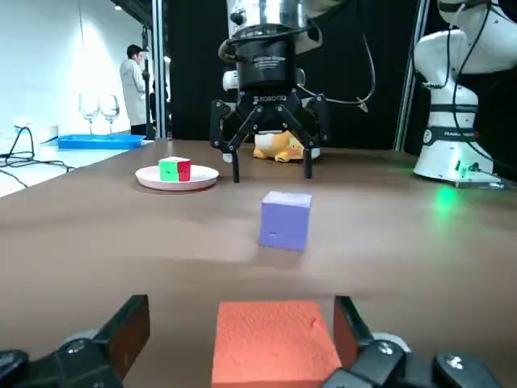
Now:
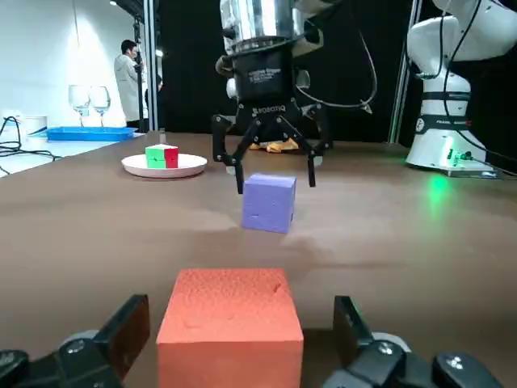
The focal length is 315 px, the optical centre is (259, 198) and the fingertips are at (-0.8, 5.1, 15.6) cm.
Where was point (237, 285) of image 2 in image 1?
[276, 320]
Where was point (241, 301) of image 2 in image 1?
[282, 337]
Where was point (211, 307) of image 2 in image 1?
[255, 344]
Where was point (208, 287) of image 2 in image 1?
[249, 322]
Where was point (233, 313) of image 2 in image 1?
[277, 350]
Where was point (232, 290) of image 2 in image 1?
[272, 325]
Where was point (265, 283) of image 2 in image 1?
[301, 317]
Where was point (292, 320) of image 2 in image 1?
[332, 357]
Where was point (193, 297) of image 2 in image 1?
[237, 333]
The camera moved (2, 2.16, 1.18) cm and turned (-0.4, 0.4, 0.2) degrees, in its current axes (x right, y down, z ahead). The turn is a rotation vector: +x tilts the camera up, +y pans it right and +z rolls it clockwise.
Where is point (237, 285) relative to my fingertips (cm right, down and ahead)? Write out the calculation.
Match in image 1: (276, 320)
Lens distortion: small
With the camera's turn undone = (276, 320) rotated by (0.4, -0.4, -0.2) degrees = (274, 317)
Shift in x = 274 - 237 = 37 px
Pixels from centre = 274 - 259 = 15 px
Depth = (focal length * move right - pixels from centre * move ahead) / shift = (315 * 2 - 15 * 1.18) / 37 = (630 - 17.7) / 37 = 612.3 / 37 = 16.5 cm
Right of the camera = (x - centre x) * depth / focal length = (237 - 259) * 16.5 / 315 = -1.2 cm
Down from the camera = (y - centre y) * depth / focal length = (285 - 198) * 16.5 / 315 = 4.6 cm
From the fingertips = (right, down, depth) - fingertips = (-1.2, 4.6, 16.5) - (-0.8, 5.1, 15.6) = (-0.4, -0.5, 0.9) cm
Between the fingers? maybe
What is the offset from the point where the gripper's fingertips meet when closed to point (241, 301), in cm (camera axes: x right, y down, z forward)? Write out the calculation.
Match in image 1: (282, 337)
Lens distortion: small
With the camera's turn undone = (282, 337) rotated by (0.4, -0.4, -0.2) degrees = (280, 334)
Shift in x = 280 - 241 = 39 px
Pixels from centre = 280 - 259 = 21 px
Depth = (focal length * move right - pixels from centre * move ahead) / shift = (315 * 2 - 21 * 1.18) / 39 = (630 - 24.78) / 39 = 605.22 / 39 = 15.5 cm
Right of the camera = (x - centre x) * depth / focal length = (241 - 259) * 15.5 / 315 = -0.9 cm
Down from the camera = (y - centre y) * depth / focal length = (301 - 198) * 15.5 / 315 = 5.1 cm
From the fingertips = (right, down, depth) - fingertips = (-0.9, 5.1, 15.5) - (-0.8, 5.1, 15.6) = (-0.1, 0.0, -0.1) cm
Between the fingers? yes
